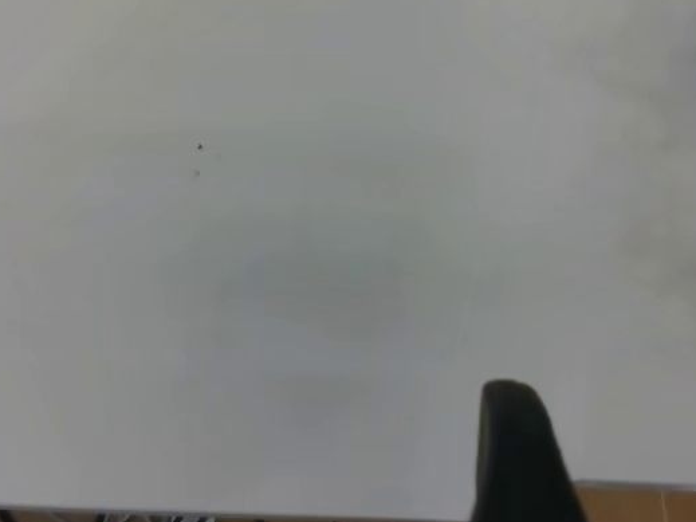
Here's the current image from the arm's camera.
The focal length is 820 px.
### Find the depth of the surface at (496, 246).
Looks like 0.533 meters.

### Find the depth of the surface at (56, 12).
Looks like 0.612 meters.

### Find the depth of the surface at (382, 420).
Looks like 0.486 meters.

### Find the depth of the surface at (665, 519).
Looks like 1.475 meters.

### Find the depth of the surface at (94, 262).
Looks like 0.527 meters.

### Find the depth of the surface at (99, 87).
Looks like 0.584 meters.

